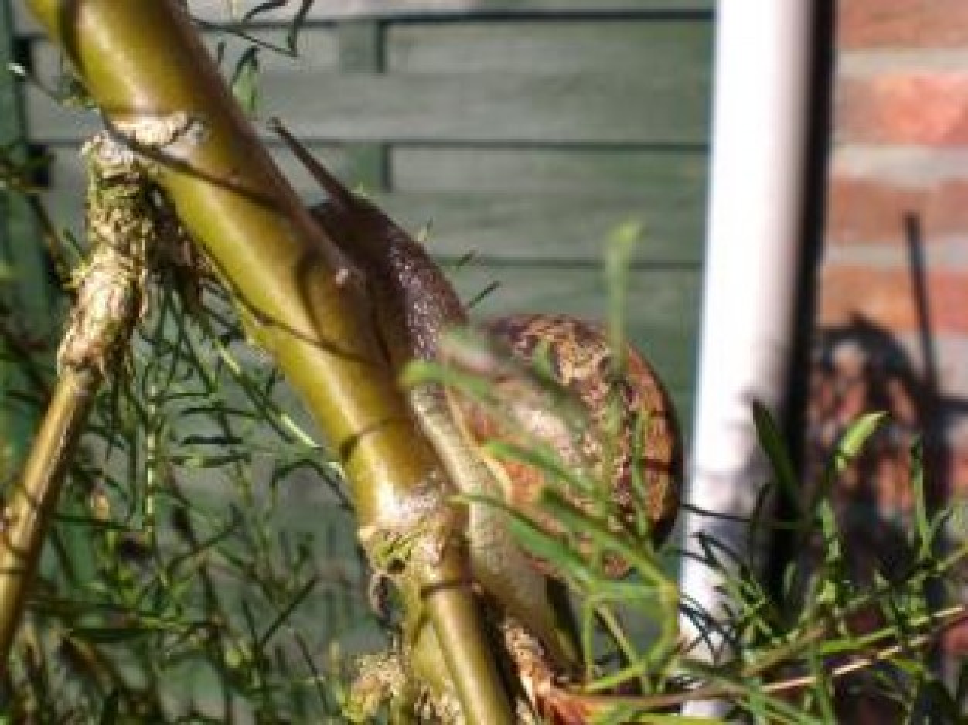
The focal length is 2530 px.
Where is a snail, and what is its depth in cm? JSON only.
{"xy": [472, 424], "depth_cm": 27.5}
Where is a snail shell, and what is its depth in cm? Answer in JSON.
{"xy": [596, 428], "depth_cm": 26.7}
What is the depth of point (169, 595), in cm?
36.1
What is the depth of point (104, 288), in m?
0.28
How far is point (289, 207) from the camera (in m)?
0.27
